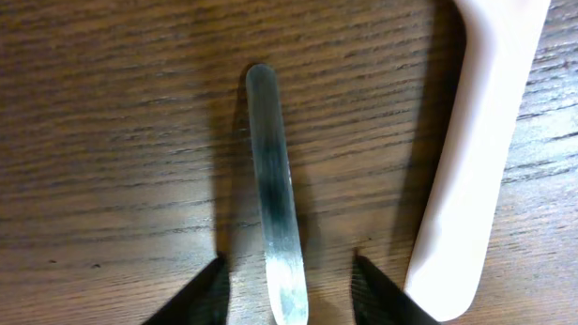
1. how far is the spot at (x=575, y=188) from the spot at (x=262, y=317) in real life
[1] 10.6 cm [2] 20.3 cm
1
2. If I'm looking through this camera, how far away is the spot at (x=575, y=188)?
[1] 1.7 cm [2] 8.1 cm [3] 3.8 cm
2
3. Which one is deeper in the image, the spot at (x=168, y=175) or the spot at (x=262, y=317)?
[1] the spot at (x=262, y=317) [2] the spot at (x=168, y=175)
1
4. Give the 3D distance separating the spot at (x=168, y=175) and the spot at (x=83, y=262).
[1] 10.2 cm [2] 4.8 cm
2
5. Checking: how far is the spot at (x=515, y=152) from the spot at (x=577, y=284)?
[1] 14.7 cm [2] 6.8 cm
2
6. Camera-wise, the spot at (x=83, y=262) or the spot at (x=515, y=152), which is closer?
[1] the spot at (x=83, y=262) [2] the spot at (x=515, y=152)
2
7. Which of these is closer to the viewer: the spot at (x=350, y=65) or the spot at (x=577, y=284)?
[1] the spot at (x=577, y=284) [2] the spot at (x=350, y=65)
2
